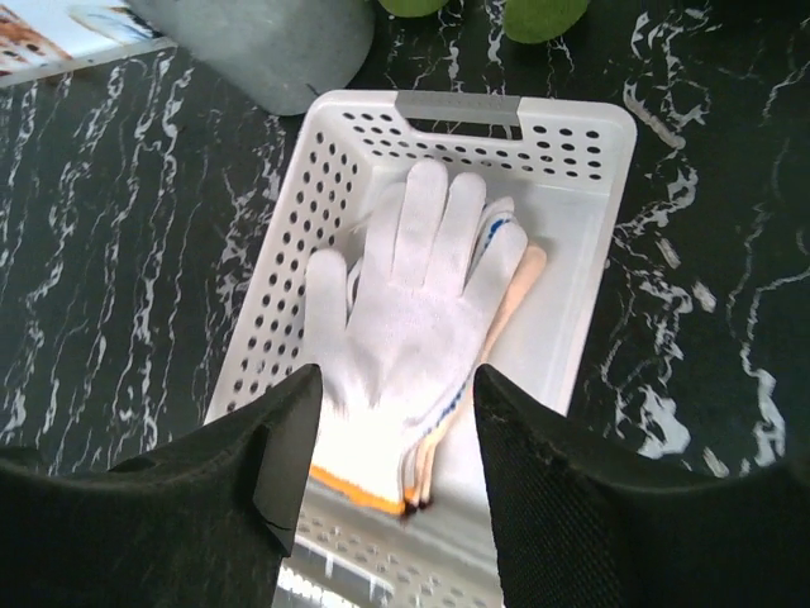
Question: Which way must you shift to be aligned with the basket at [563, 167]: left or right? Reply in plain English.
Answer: Compared with the jaws, the basket is off to the right.

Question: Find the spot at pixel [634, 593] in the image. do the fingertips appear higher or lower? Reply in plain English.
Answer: In the image, the fingertips appear higher than the spot at pixel [634, 593].

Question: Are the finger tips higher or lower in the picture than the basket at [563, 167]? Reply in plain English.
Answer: In the picture, the finger tips appear lower than the basket at [563, 167].

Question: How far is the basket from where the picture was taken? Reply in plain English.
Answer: The camera is separated from the basket by 31.5cm.

